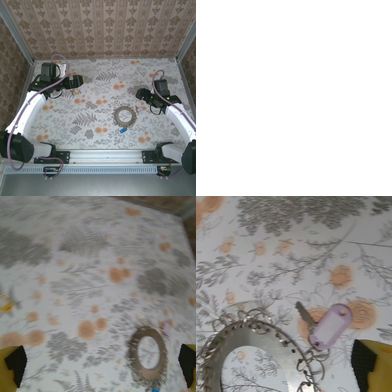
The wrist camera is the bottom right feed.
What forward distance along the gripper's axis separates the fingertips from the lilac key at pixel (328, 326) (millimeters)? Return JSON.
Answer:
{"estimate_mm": 98}
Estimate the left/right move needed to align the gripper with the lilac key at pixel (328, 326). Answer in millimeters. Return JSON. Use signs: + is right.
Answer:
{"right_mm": 63}
